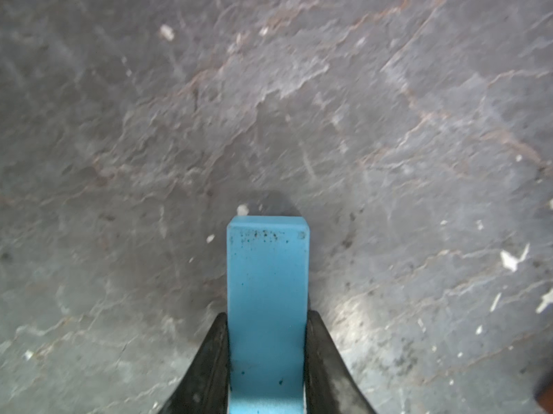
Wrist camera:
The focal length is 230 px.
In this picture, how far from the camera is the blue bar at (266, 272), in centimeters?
8.0

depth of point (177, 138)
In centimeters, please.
8.7

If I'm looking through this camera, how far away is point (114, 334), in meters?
0.098

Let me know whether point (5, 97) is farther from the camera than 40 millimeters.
Yes.

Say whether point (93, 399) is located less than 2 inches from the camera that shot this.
No.

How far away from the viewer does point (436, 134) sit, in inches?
3.5

